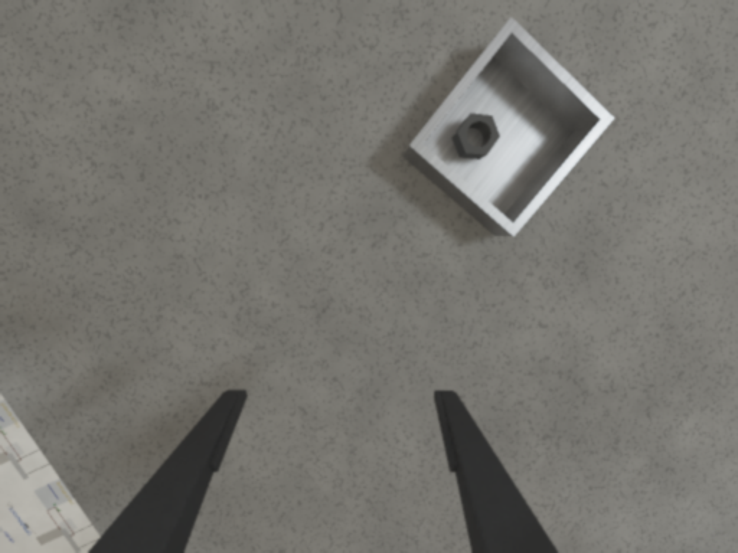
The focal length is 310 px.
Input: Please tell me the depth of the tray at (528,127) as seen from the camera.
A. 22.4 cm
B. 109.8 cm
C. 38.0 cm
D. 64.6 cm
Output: A.
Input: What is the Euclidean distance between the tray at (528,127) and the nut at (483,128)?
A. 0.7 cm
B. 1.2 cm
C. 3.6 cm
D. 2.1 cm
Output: C.
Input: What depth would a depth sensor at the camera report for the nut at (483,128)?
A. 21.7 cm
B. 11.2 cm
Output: A.
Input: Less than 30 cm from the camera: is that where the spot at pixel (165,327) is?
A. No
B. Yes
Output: B.
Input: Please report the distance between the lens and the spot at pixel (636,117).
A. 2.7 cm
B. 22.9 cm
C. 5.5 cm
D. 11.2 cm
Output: B.
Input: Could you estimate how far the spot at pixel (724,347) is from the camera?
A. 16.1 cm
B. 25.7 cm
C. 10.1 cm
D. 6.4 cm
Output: B.
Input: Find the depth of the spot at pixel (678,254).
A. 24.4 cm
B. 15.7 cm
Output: A.
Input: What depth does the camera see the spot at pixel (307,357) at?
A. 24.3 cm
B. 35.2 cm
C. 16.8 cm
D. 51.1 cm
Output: A.
